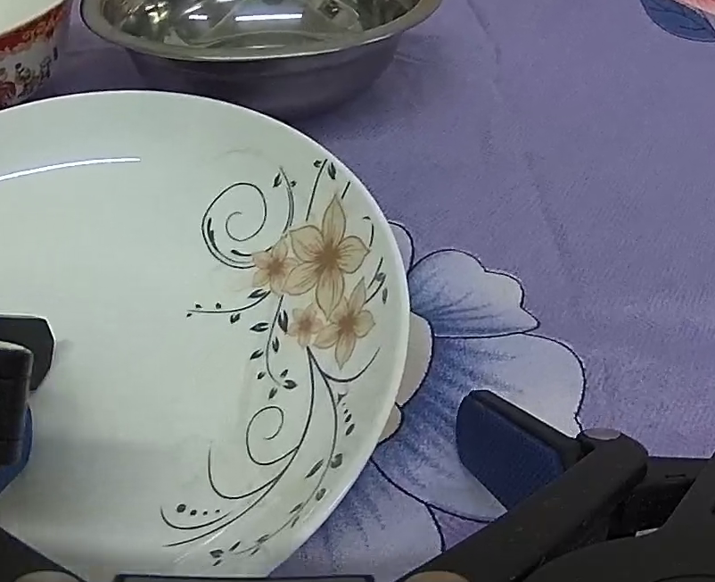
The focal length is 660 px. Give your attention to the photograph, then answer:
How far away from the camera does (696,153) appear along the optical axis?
24.2cm

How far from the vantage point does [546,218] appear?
0.696ft

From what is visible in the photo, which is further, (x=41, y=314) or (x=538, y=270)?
(x=538, y=270)

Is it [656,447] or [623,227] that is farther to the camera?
[623,227]

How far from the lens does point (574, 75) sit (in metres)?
0.279

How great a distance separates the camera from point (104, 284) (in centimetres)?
18.1

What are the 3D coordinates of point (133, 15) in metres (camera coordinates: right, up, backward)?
(-0.089, 0.112, -0.243)

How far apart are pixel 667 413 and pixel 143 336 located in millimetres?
140

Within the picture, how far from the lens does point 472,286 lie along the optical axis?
0.621 feet

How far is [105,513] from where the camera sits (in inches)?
5.35

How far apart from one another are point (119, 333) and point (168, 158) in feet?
0.197

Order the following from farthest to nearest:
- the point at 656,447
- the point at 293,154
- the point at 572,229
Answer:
the point at 572,229 → the point at 293,154 → the point at 656,447

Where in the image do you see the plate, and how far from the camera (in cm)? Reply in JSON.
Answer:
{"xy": [113, 278], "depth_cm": 18.3}

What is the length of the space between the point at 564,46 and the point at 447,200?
14.1cm

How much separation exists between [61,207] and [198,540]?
0.389 feet

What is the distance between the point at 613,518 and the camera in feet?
0.270

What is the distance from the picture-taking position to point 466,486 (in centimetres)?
14.7

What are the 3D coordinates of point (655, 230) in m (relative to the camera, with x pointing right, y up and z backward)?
(0.102, 0.018, -0.209)
